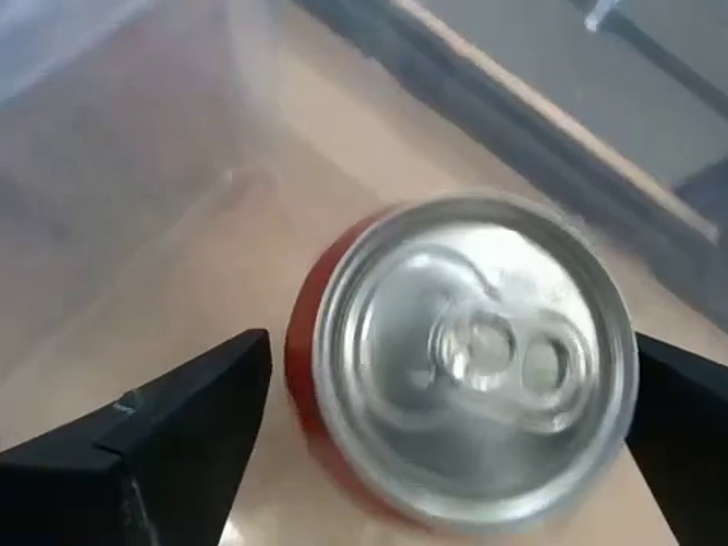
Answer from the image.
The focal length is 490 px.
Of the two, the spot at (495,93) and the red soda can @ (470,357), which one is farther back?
the spot at (495,93)
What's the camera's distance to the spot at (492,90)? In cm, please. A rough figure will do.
23 cm
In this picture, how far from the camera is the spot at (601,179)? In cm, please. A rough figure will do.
22 cm
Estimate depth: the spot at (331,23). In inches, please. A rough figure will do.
10 in
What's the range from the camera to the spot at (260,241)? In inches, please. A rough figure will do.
8 in
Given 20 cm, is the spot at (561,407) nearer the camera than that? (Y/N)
Y
